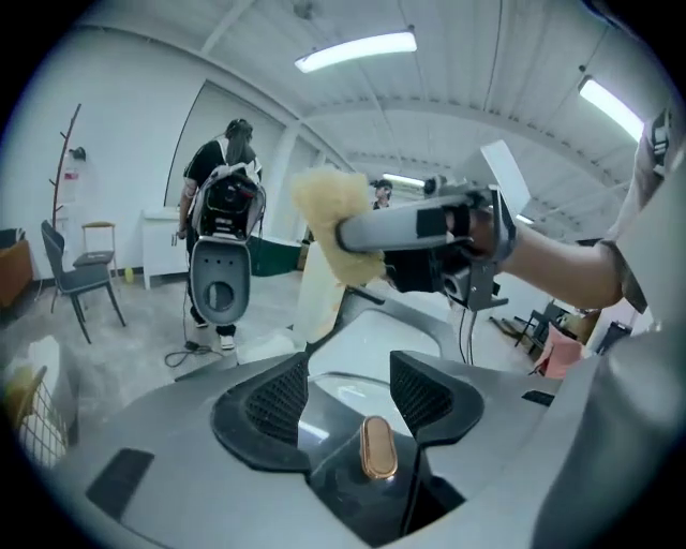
From where this photo was taken, how far away is the spot at pixel (267,222) in cm? Answer in JSON.
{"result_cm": 276.6}

Can you estimate how far the spot at pixel (286,167) is from the spot at pixel (352,129) in cm? Answer in JSON.
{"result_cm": 146.1}

What is the distance between the camera and the sponge located at (328,220) in cm? Answer in JSON.
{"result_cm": 11.2}

Between the spot at pixel (286,167) and the spot at pixel (388,352), which is nearer the lens? Answer in JSON.
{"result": "spot at pixel (388,352)"}

hey which is further back, the spot at pixel (352,129) or the spot at pixel (346,372)
Answer in JSON.
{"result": "spot at pixel (352,129)"}

What is the distance between the spot at pixel (361,395) and the sponge located at (328,220), measured point to point in cm? Answer in JSON.
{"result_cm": 29.4}

